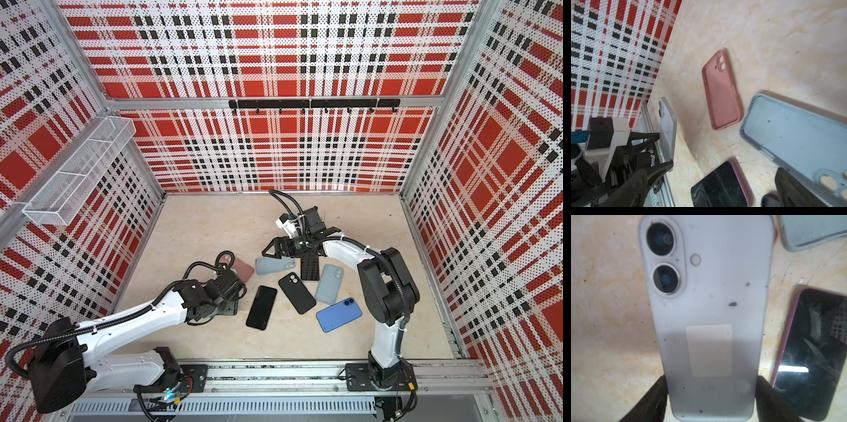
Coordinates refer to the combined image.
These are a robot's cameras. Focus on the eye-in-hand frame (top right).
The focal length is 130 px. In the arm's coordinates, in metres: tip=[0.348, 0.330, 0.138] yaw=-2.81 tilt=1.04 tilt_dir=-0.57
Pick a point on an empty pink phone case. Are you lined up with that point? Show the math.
Empty pink phone case: pixel (722, 93)
Where the gripper would land, going straight down: (774, 160)
Gap right in the picture ≈ -0.087 m
Gap up in the picture ≈ 0.115 m
Picture right, in the arm's axes = (cos(yaw), sin(yaw)) = (cos(-2.81), sin(-2.81)) = (-0.946, -0.326)
Picture up, in the arm's axes = (-sin(yaw), cos(yaw)) = (0.326, -0.946)
Move = gap right * picture right + gap up * picture up = -0.087 * (-0.946, -0.326) + 0.115 * (0.326, -0.946) = (0.120, -0.080) m
New position = tip + move = (0.348, 0.330) + (0.120, -0.080) = (0.468, 0.250) m
Length of the move = sqrt(0.120^2 + (-0.080)^2) = 0.144 m
Lined up (within 0.02 m)? 0.144 >= 0.02, so no
